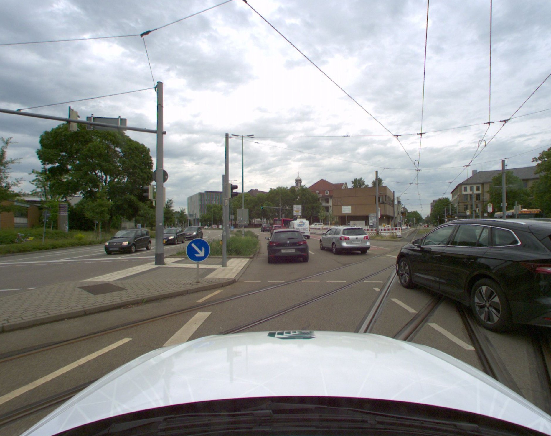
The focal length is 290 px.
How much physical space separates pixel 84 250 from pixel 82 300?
20.0 metres

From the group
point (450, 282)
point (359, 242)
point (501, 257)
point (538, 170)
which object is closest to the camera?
point (501, 257)

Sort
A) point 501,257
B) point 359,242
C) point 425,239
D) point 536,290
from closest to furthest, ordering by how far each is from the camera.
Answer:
point 536,290
point 501,257
point 425,239
point 359,242

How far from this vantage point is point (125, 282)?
7.70 meters

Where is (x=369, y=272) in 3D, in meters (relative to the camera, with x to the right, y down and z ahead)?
(3.03, 1.74, 9.07)

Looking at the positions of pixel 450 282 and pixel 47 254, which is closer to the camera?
pixel 450 282

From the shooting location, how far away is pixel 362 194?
47.9 metres

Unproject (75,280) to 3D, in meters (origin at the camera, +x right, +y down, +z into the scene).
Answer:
(-5.99, 1.85, 8.84)

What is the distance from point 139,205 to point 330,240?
4271 cm

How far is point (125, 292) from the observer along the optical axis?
20.9ft

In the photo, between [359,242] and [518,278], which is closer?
[518,278]

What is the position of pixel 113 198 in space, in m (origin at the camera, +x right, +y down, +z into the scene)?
(-26.99, -3.29, 49.08)

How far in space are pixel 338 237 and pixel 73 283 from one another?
10.9m

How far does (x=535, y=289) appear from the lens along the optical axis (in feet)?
10.6

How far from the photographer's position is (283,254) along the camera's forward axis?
11.2m

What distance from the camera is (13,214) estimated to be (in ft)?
67.0

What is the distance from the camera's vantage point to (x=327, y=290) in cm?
679

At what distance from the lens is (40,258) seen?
17.4 meters

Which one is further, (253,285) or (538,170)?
(538,170)

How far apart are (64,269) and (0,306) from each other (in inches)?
272

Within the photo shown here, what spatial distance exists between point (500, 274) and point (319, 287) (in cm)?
389

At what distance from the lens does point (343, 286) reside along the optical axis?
7.14 meters

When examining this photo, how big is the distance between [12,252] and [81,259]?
854 centimetres
